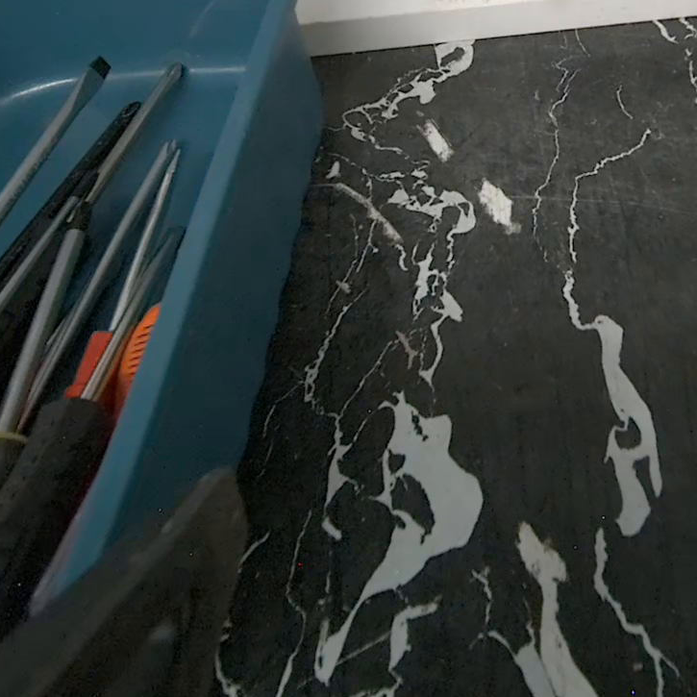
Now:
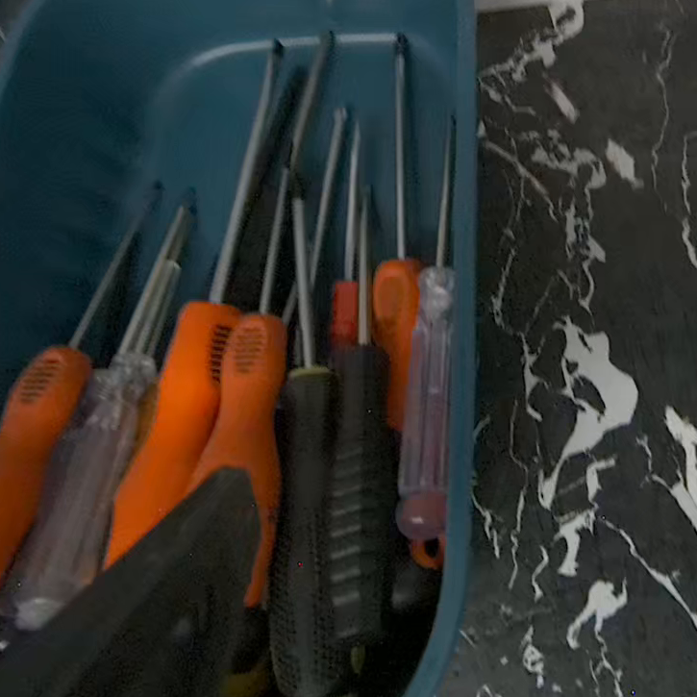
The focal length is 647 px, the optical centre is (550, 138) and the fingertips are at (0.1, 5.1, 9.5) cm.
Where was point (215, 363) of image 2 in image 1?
out of view
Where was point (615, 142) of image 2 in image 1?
[491, 183]
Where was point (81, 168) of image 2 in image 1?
out of view
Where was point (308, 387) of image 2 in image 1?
out of view
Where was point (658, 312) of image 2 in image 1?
[522, 389]
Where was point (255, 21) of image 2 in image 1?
[91, 47]
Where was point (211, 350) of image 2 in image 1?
out of view
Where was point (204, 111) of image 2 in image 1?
[6, 141]
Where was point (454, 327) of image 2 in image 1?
[195, 373]
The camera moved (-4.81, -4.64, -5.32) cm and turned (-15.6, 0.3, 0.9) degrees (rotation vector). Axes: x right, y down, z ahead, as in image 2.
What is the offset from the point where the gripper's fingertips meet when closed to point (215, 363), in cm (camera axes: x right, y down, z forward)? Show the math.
In image 1: out of view, so can't triangulate
Depth by eye ≈ 20.7 cm
Right of the camera ≈ -10.7 cm
Down from the camera ≈ 6.7 cm
Offset = (right, down, depth) - fingertips = (-10.7, 6.7, 20.7) - (0.1, 5.1, 9.5) = (-10.8, 1.6, 11.2) cm
Would closing now pinch that exact spot? no
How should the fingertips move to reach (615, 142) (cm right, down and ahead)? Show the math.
In image 1: (491, 183)
Lens distortion: small
With the camera's turn undone = (491, 183) rotated by (15.6, -0.3, -0.9) degrees = (486, 6)
Disparity in y = 6 - 142 = -136 px
Pixels from centre = 6 - 138 = -132 px
Depth = (focal length × move down - pixels from centre × move ahead) / disparity = (647 × (-4.64) - (-132) × (-5.32)) / (-136) = (-3002.08 - 702.24) / (-136) = -3704.32 / (-136) = 27.2 cm
Right of the camera = (x - centre x) × depth / focal length = (615 - 550) × 27.2 / 647 = 2.7 cm
Down from the camera = (y - centre y) × depth / focal length = (142 - 138) × 27.2 / 647 = 0.2 cm
Offset = (right, down, depth) - fingertips = (2.7, 0.2, 27.2) - (0.1, 5.1, 9.5) = (2.6, -4.9, 17.7) cm
Would closing now pinch that exact spot? no
